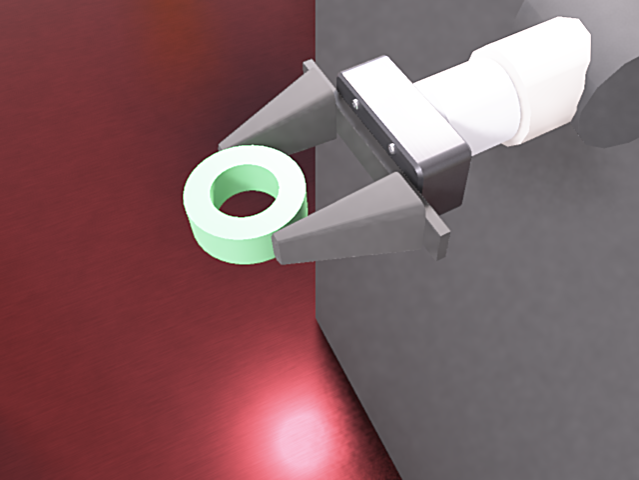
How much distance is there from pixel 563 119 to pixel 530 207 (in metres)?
0.249

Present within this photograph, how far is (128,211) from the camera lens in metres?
1.720

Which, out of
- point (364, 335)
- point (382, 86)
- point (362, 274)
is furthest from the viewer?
point (364, 335)

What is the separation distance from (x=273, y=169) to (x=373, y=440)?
1.158 metres

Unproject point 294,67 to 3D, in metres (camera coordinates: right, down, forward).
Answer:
(-0.077, -0.521, 2.046)

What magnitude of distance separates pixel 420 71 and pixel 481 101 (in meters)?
0.373

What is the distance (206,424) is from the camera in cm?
139.6

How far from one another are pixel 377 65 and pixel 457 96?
4.4 centimetres

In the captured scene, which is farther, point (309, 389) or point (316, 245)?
point (309, 389)

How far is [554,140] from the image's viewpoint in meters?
0.524

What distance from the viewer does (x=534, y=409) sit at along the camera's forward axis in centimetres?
71.3

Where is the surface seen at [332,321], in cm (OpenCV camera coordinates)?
(2.8, 16.9, 140.1)

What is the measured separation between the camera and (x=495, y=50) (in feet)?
1.097

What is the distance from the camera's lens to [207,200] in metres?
0.306

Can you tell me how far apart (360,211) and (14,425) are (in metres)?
1.335

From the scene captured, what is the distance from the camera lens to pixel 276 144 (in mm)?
338

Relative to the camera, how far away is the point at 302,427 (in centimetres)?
139.3

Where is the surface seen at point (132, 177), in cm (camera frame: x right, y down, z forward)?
(-49.4, -16.5, 178.7)

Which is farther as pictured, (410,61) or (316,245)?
(410,61)

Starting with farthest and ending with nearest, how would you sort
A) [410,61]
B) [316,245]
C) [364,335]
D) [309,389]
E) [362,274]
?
[309,389] > [364,335] > [362,274] > [410,61] > [316,245]

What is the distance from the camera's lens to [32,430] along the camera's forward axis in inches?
54.59

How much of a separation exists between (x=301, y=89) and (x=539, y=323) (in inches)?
15.92
